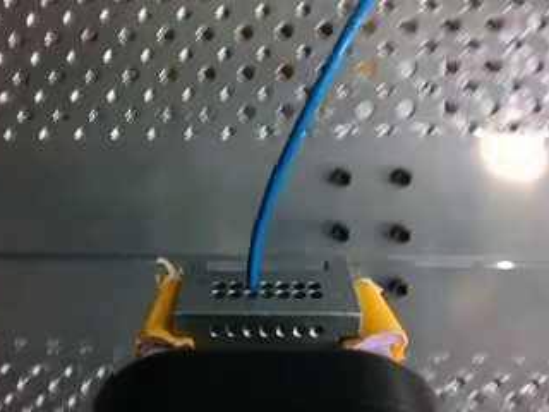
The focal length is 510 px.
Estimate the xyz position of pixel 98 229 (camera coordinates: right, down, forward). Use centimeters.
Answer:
(-9.8, 1.3, 28.4)

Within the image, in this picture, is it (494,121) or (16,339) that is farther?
(16,339)

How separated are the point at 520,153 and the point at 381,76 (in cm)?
7.9

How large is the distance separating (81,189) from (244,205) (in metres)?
0.090

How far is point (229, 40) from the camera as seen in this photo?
0.863ft

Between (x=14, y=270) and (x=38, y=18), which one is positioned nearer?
(x=38, y=18)

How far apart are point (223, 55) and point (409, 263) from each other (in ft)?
0.474

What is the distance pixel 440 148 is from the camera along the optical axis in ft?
0.867

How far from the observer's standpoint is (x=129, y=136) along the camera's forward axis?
0.899 feet

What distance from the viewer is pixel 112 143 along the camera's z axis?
0.903 feet

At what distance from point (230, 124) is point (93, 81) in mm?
76

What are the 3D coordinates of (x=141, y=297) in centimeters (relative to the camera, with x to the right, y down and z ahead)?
(-7.5, 5.2, 28.9)

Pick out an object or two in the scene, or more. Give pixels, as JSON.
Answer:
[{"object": "grey metal connector", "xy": [266, 297]}, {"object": "blue cable", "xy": [289, 146]}]

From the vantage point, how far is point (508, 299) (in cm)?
27.4

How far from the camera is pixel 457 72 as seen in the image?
25.8cm

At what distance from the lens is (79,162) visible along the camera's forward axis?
27.8 centimetres

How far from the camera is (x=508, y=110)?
10.21 inches
